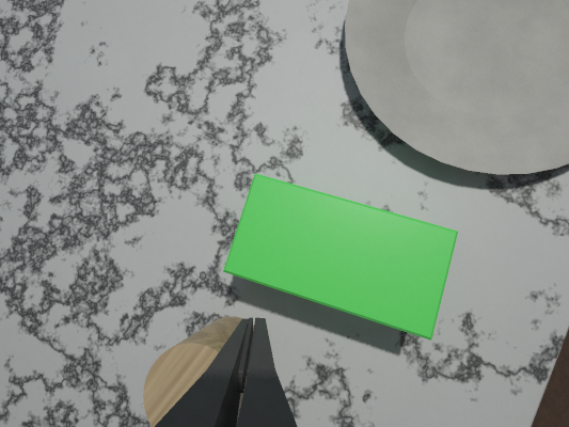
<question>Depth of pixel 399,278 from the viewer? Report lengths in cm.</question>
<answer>19.7 centimetres</answer>
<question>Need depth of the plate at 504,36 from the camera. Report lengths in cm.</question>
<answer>24.8 centimetres</answer>
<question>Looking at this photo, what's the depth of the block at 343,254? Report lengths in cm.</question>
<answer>20.2 centimetres</answer>
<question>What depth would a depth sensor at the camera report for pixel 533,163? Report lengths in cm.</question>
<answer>22.4 centimetres</answer>
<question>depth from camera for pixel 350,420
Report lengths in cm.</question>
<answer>23.9 centimetres</answer>
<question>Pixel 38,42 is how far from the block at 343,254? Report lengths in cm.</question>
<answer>31.2 centimetres</answer>
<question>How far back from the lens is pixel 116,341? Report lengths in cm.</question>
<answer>26.4 centimetres</answer>
